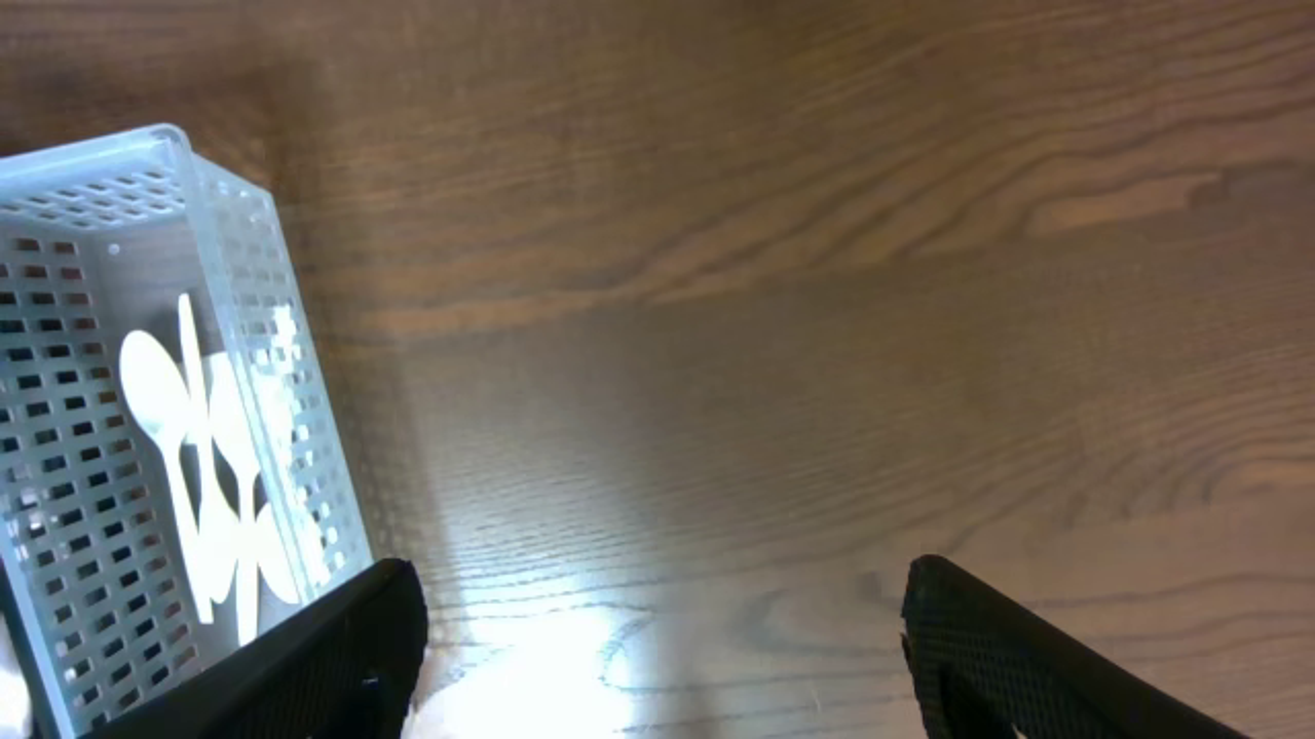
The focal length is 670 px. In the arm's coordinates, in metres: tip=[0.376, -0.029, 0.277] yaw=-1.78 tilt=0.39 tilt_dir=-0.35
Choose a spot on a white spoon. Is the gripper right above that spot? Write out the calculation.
White spoon: pixel (148, 372)
Going straight down, the gripper lands at: (625, 407)
Offset right in the image ~ -0.254 m
Offset up in the image ~ 0.021 m
Image right, in the arm's axes = (cos(yaw), sin(yaw)) = (cos(-1.78), sin(-1.78)) = (-0.208, -0.978)
Image up, in the arm's axes = (-sin(yaw), cos(yaw)) = (0.978, -0.208)
Move = offset right * image right + offset up * image up = -0.254 * (-0.208, -0.978) + 0.021 * (0.978, -0.208) = (0.073, 0.244) m
Goal = tip + move = (0.376, -0.029) + (0.073, 0.244) = (0.449, 0.215) m
Distance to move = sqrt(0.073**2 + 0.244**2) = 0.255 m
Lined up (within 0.02 m)? 0.255 >= 0.02, so no
